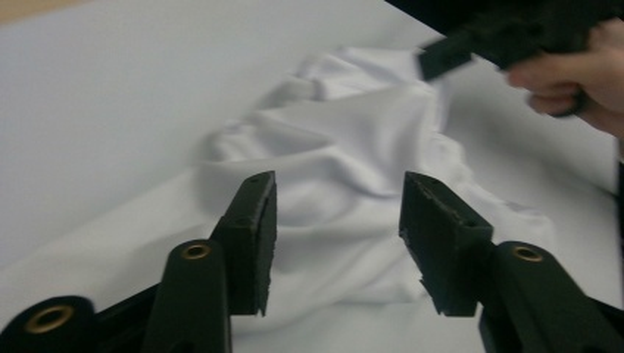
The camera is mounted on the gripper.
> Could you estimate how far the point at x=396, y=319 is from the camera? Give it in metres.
0.190 metres
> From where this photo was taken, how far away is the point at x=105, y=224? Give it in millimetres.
172 millimetres
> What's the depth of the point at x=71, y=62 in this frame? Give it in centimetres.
23.3 centimetres
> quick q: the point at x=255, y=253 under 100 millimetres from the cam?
yep
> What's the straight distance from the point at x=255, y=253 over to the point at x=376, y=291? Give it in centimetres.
14.0 centimetres
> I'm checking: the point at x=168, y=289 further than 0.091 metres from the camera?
nope
